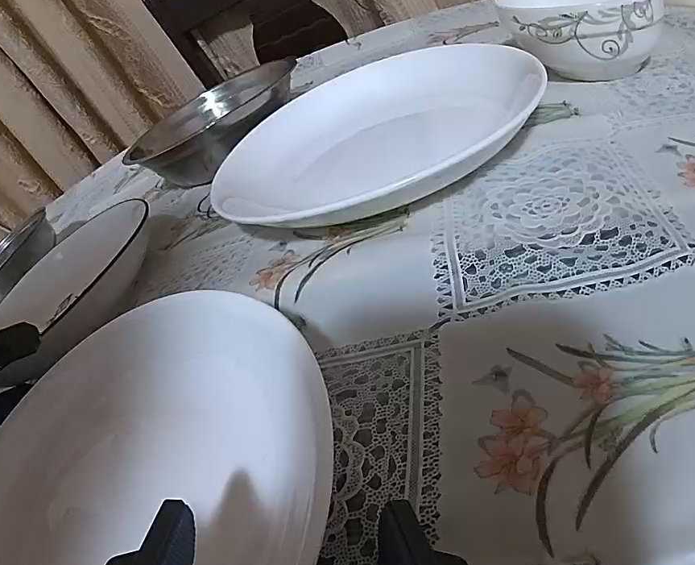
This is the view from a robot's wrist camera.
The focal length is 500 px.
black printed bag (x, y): no black printed bag in this image
the point at <561, 168>-the point at <202, 491> closer to camera: the point at <202, 491>
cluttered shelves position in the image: no cluttered shelves in this image
estimated depth of the desk seen at <650, 267>: 15 cm
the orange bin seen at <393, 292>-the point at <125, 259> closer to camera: not in view
